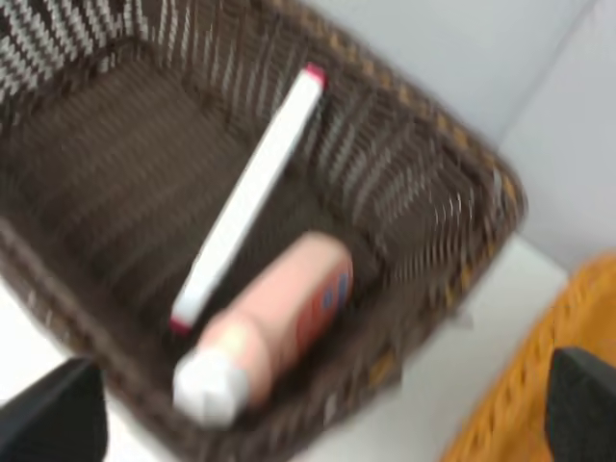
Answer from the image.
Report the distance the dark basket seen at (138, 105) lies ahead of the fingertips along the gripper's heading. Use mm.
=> The forward offset of the dark basket seen at (138, 105) from the gripper's fingertips along the gripper's pointing direction is 349 millimetres.
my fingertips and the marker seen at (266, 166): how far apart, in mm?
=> The straight-line distance between the gripper tips and the marker seen at (266, 166) is 258 millimetres.
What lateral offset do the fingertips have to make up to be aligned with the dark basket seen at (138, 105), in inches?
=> To line the gripper up with the dark basket seen at (138, 105), it needs to move 5.2 inches to the left.
